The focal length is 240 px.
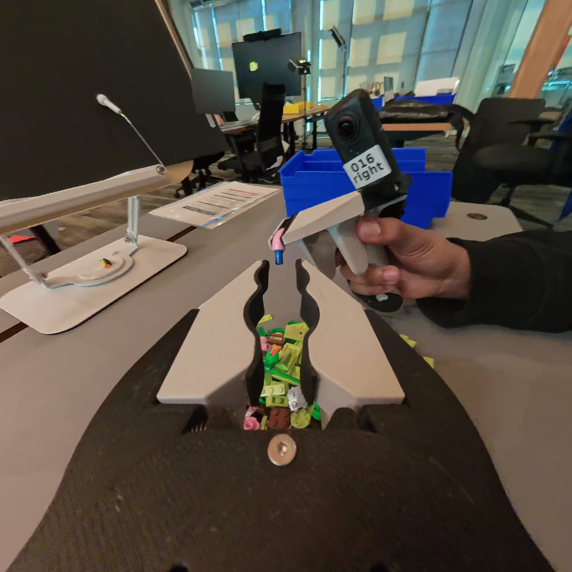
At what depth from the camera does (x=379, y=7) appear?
4858mm

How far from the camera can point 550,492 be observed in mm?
154

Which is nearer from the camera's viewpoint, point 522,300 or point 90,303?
point 522,300

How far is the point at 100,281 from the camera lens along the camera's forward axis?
1.154 ft

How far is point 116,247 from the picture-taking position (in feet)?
1.464

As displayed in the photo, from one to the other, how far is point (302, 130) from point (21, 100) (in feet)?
18.466

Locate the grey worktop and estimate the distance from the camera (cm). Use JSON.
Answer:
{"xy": [77, 365], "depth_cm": 25.0}

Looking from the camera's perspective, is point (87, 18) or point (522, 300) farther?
point (87, 18)

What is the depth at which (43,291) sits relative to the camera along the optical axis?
34.8 centimetres

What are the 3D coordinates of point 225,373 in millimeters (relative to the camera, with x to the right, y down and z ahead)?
(-18, 26, 70)

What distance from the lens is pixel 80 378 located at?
0.237 metres

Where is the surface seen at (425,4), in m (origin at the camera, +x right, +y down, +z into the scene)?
(2.683, -5.408, 4.603)

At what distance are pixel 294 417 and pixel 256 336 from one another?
0.136 m

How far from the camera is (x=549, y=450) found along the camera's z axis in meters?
0.171

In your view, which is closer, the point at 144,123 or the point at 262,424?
the point at 262,424

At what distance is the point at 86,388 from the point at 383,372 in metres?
0.279

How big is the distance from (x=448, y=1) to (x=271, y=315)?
7467 mm

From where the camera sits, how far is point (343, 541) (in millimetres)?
39
